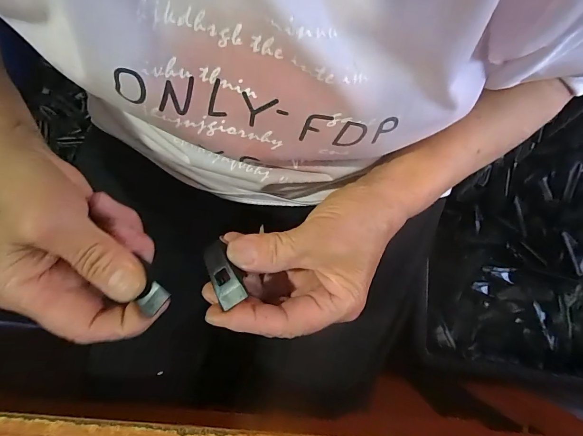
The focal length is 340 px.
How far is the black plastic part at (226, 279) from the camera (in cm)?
20.0
